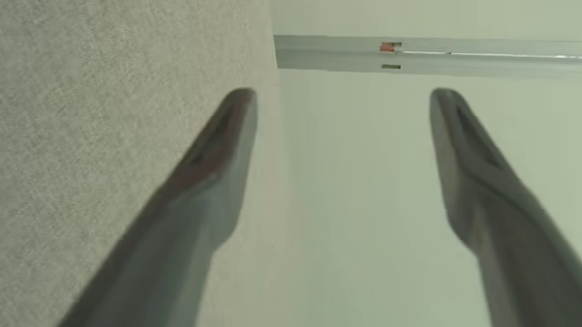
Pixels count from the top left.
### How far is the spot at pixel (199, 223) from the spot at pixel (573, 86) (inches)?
Somewhere around 34.7 in.

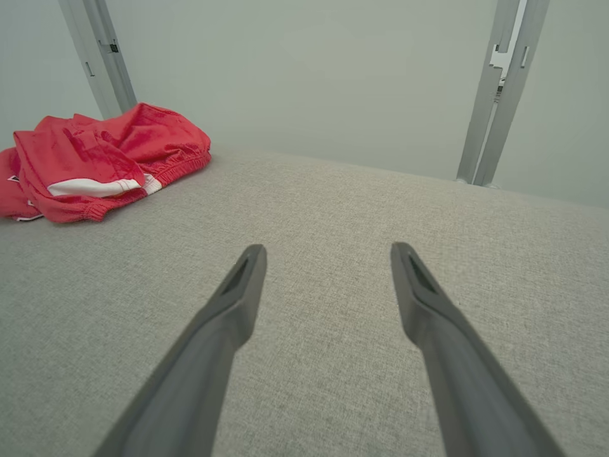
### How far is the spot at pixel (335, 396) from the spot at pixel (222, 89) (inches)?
Somewhere around 33.0 in.

